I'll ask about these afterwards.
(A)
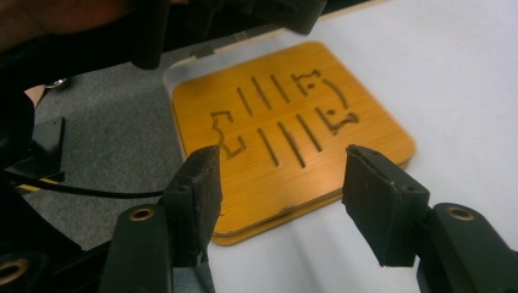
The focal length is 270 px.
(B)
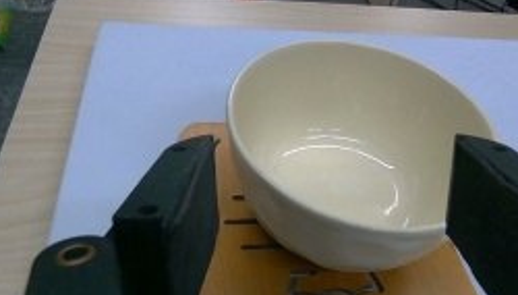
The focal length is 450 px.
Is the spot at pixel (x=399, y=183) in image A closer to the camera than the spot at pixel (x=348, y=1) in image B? yes
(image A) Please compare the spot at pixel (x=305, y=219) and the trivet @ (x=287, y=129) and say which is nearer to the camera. spot at pixel (x=305, y=219)
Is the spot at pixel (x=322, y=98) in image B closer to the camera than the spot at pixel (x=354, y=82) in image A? no
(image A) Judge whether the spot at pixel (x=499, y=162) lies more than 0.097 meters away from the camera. yes
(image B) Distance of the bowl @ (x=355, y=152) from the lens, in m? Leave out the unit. 0.255
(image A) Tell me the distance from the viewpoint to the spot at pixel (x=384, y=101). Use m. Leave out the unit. 0.208
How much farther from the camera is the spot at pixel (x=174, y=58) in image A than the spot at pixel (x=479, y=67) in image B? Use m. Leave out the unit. 0.956
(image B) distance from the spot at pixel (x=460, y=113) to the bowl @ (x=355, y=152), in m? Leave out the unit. 0.063
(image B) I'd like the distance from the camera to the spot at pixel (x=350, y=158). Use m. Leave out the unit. 0.253
